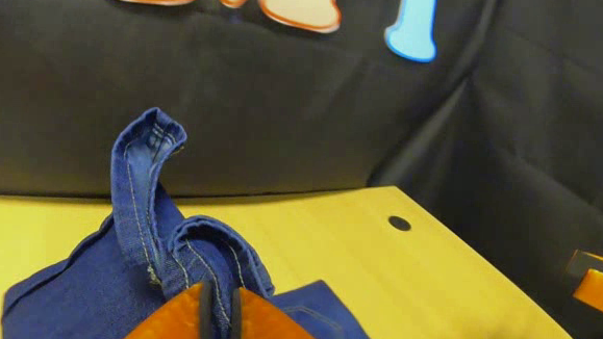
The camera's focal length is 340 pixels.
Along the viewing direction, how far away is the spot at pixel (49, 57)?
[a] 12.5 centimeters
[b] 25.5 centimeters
[b]
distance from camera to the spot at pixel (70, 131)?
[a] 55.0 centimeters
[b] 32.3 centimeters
[b]
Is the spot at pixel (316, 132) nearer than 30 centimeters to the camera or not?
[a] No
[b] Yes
[a]
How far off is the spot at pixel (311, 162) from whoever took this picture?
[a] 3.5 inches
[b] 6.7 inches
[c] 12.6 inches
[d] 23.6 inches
[d]
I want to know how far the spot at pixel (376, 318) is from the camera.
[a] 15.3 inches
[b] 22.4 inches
[a]
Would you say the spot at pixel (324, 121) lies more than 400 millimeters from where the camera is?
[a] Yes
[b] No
[a]
